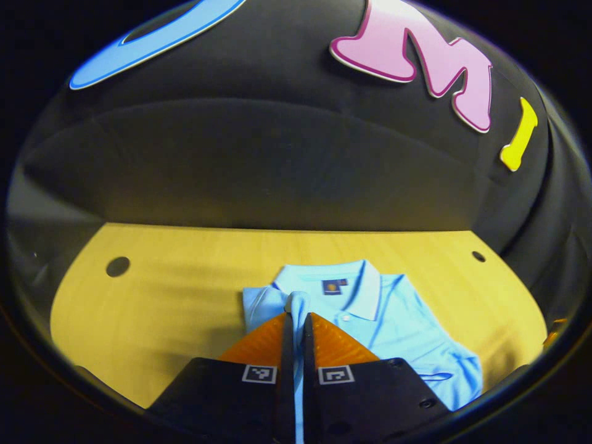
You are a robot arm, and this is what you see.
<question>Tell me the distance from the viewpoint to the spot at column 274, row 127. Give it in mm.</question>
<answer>From the viewpoint of this photo, the spot at column 274, row 127 is 195 millimetres away.</answer>
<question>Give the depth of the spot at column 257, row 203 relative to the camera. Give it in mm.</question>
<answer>The camera sees the spot at column 257, row 203 at a depth of 295 millimetres.</answer>
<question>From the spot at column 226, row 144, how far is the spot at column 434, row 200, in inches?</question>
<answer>A straight line from the spot at column 226, row 144 to the spot at column 434, row 200 would be 14.8 inches long.</answer>
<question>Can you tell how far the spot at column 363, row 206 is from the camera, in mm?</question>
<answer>The estimated depth of the spot at column 363, row 206 from the camera is 322 millimetres.</answer>
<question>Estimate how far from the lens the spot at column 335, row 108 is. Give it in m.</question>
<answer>Seen from the camera, the spot at column 335, row 108 lies at a depth of 0.181 metres.</answer>
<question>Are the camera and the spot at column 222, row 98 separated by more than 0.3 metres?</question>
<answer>no</answer>
